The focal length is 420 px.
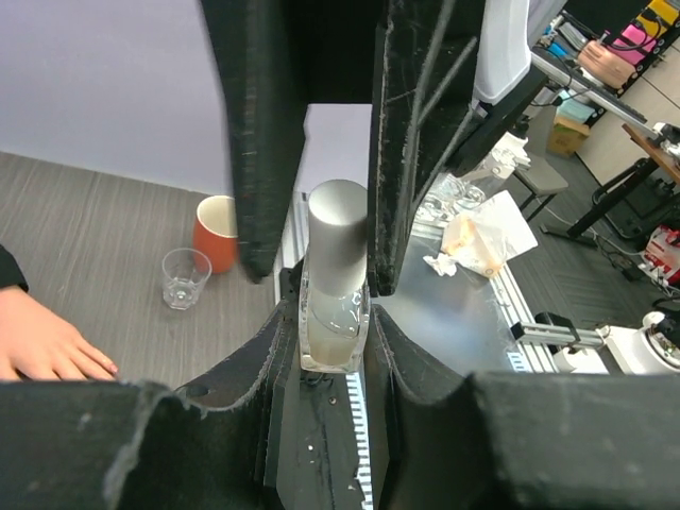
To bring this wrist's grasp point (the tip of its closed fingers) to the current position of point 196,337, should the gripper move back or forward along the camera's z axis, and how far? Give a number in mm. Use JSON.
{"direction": "forward", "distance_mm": 427}

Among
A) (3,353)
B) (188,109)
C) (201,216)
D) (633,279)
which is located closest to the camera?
(3,353)

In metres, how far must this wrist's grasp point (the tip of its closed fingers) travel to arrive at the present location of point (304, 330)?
0.026

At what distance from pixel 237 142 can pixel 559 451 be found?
0.084m

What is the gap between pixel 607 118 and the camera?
3.976 meters

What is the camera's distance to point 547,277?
2.613 metres

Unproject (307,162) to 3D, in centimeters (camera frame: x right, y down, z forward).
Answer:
(-6.5, -18.5, 81.4)

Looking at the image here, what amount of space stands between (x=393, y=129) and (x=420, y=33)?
0.020 metres

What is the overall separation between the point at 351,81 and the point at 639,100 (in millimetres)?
4770

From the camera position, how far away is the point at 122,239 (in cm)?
62.8

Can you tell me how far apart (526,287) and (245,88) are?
2610 mm

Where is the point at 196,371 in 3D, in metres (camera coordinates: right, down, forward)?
(-0.190, 0.150, 0.546)

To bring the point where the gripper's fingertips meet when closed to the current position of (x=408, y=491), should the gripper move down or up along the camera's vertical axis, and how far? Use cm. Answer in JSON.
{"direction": "down", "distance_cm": 1.8}

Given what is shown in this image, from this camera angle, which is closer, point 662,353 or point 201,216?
point 201,216

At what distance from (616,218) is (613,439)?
4254 millimetres

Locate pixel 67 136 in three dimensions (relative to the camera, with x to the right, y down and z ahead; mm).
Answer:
(-439, -194, 663)

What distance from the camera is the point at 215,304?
0.622 m

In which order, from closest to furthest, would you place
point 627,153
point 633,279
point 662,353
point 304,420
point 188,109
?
point 304,420 < point 188,109 < point 662,353 < point 633,279 < point 627,153

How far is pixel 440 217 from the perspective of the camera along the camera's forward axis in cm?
99.6

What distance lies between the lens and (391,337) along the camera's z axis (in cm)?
10.2

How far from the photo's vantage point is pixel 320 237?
0.328 ft

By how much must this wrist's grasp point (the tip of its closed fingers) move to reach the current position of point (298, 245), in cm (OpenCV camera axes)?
(-7.6, -3.9, 62.3)

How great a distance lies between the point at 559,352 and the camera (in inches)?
34.44

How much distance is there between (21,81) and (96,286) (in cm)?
32.4

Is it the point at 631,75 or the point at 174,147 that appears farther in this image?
the point at 631,75

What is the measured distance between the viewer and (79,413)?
0.105 ft

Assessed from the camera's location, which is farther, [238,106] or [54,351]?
[54,351]
